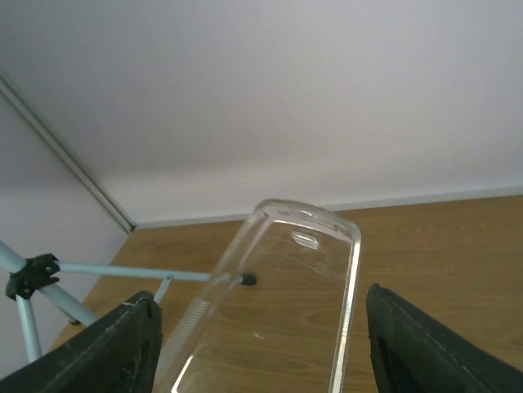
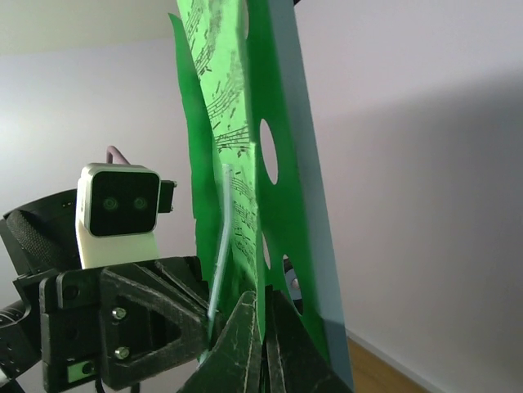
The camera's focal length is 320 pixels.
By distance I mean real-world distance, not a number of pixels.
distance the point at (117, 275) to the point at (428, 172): 23.0 in
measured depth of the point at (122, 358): 6.7 in
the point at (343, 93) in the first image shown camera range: 19.5 in
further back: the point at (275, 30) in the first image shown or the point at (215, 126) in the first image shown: The point at (215, 126) in the first image shown
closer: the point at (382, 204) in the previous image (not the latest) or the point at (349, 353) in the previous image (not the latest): The point at (349, 353) in the previous image (not the latest)
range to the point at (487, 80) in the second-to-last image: 16.9 in
